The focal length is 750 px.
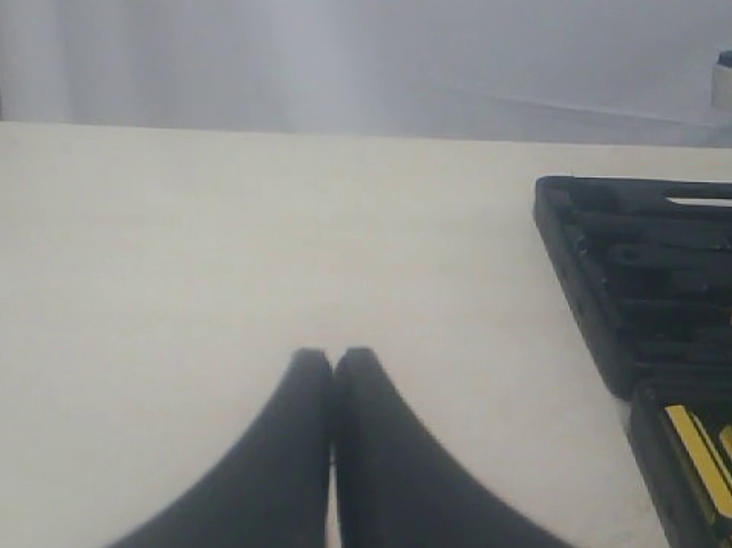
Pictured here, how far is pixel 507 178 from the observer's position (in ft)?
2.062

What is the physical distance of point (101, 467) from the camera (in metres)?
0.351

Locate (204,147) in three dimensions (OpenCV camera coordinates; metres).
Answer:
(-0.140, -0.110, 0.644)

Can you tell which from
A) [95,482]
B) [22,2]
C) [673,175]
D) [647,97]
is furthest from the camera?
[647,97]

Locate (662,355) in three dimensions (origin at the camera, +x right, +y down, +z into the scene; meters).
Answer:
(0.149, 0.041, 0.393)

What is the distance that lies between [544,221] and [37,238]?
1.156 ft

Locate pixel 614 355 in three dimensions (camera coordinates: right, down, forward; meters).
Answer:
(0.128, 0.042, 0.402)

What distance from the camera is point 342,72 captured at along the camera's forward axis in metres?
0.925

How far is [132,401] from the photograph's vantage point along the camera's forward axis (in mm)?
387

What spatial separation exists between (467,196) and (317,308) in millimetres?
192

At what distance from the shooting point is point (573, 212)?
52.4 cm

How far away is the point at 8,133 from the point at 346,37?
424mm

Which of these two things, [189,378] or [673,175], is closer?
[189,378]

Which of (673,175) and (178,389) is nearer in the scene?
(178,389)

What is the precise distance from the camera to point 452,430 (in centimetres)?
38.5

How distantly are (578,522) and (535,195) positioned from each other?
0.964ft

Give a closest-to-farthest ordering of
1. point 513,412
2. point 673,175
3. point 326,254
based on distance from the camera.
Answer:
point 513,412 < point 326,254 < point 673,175

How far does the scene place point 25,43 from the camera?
84.7 centimetres

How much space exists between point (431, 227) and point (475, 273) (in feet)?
0.213

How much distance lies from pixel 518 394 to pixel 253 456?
33.8 cm

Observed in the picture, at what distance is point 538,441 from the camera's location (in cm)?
38.2

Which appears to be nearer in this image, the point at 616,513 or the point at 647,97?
the point at 616,513

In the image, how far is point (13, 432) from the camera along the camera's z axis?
366 millimetres
